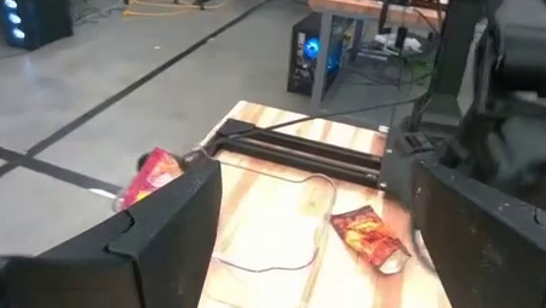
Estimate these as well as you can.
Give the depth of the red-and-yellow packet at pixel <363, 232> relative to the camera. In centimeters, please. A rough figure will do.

60 centimeters, roughly.

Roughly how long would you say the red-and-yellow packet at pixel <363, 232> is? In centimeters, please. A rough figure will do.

12 centimeters, roughly.

